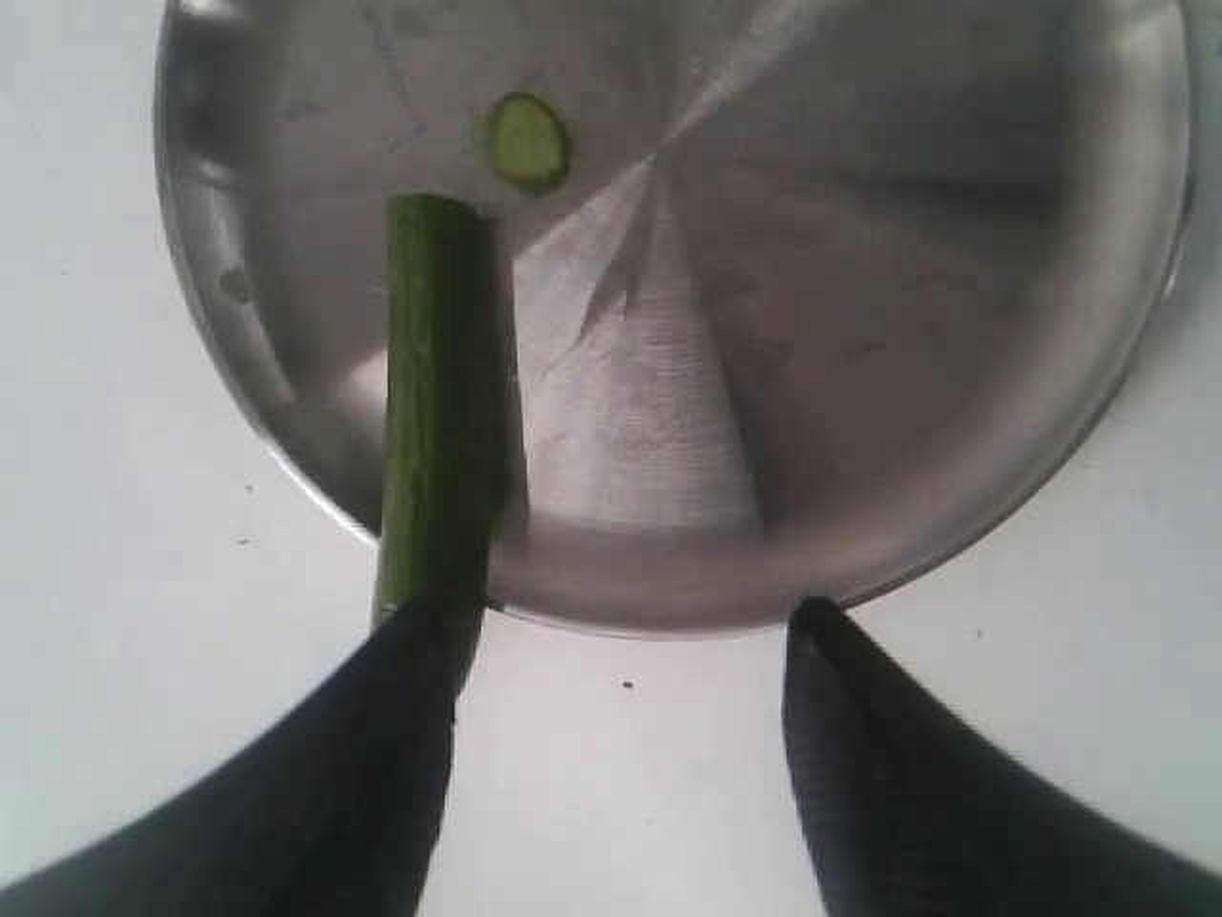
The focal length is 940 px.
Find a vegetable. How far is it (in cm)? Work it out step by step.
Pixel: (527, 138)
Opposite edges: (529, 94), (529, 191)
Span in pixels = 191 - 94 = 97 px
Actual span ≈ 2.6 cm
Distance = focal length * actual span / span in pixels = 940 * 2.6 / 97 = 25.2 cm
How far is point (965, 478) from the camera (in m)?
0.250
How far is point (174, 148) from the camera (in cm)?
25.9
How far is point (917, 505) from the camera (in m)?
0.252
